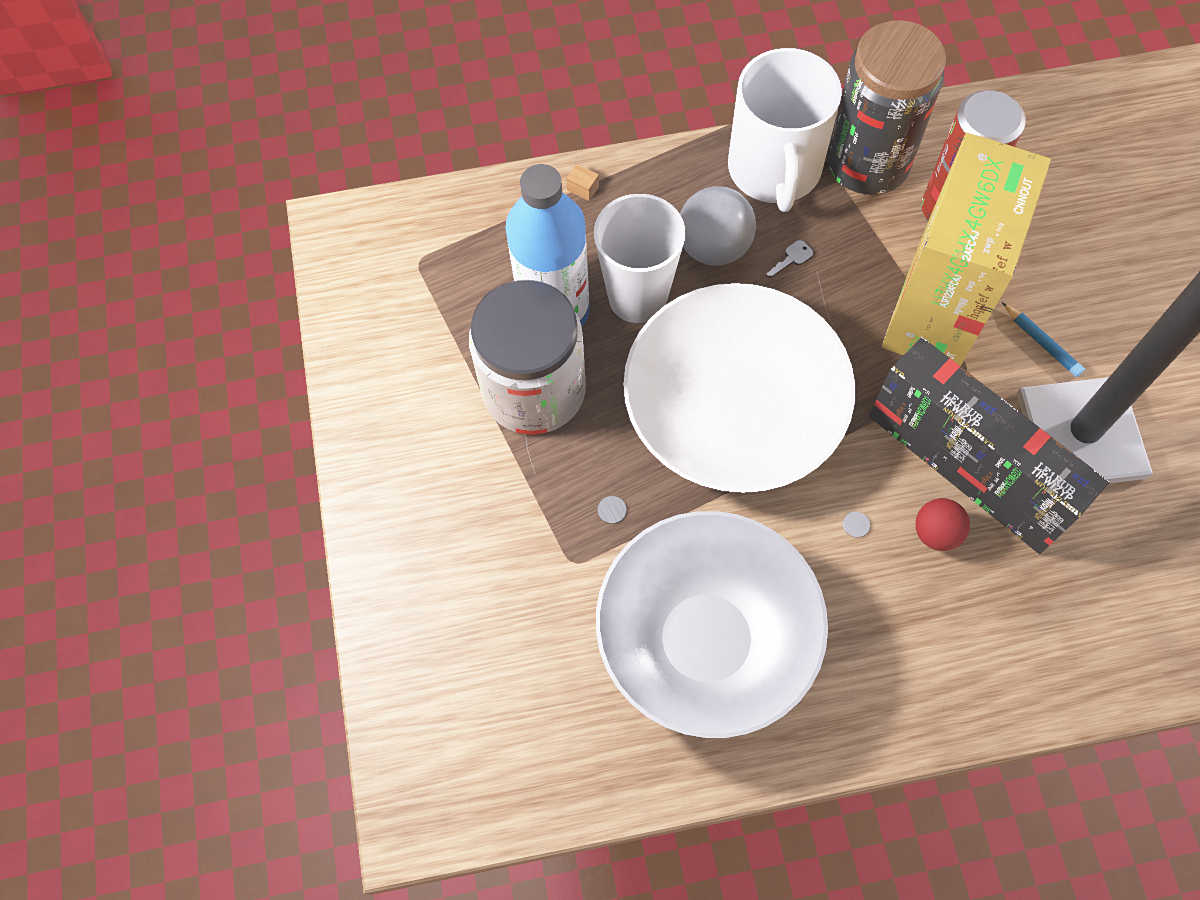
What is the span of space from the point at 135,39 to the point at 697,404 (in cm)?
159.0

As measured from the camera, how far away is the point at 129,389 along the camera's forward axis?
72.97 inches

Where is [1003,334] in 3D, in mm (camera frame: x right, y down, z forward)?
(343, -98, 1022)

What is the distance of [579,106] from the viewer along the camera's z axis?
204.3 centimetres

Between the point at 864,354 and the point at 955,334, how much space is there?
0.280 ft

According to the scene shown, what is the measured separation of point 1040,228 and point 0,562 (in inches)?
58.35

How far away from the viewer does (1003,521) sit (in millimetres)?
950

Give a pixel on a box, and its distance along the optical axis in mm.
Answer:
(985, 446), 889 mm

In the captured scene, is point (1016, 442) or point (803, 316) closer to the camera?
point (1016, 442)

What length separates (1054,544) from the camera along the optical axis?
95.0cm

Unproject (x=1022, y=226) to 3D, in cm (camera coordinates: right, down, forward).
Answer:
(30.8, -16.3, 87.5)

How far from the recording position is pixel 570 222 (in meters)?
0.90

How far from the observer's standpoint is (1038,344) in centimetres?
101.8

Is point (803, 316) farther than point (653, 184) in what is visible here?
No

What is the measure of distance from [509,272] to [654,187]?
0.15 meters

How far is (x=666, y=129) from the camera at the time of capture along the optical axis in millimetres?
2022

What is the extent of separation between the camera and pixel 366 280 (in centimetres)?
105.3
